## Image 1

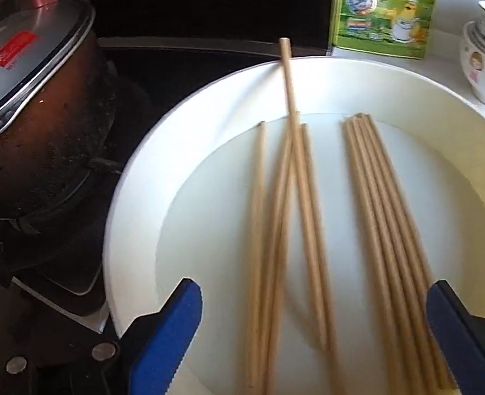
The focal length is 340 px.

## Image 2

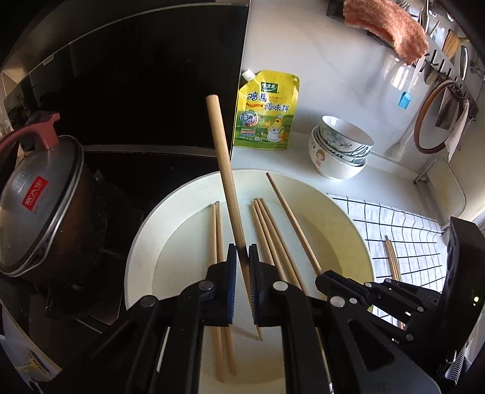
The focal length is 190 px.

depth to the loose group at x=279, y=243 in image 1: 231 mm
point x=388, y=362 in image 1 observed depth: 177 mm
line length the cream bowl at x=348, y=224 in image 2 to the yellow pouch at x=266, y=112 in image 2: 270 mm
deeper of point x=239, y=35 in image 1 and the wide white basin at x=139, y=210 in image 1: Point x=239, y=35 in image 1
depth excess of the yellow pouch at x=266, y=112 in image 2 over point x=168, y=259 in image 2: 134 mm
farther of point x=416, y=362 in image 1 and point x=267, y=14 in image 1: Point x=267, y=14 in image 1
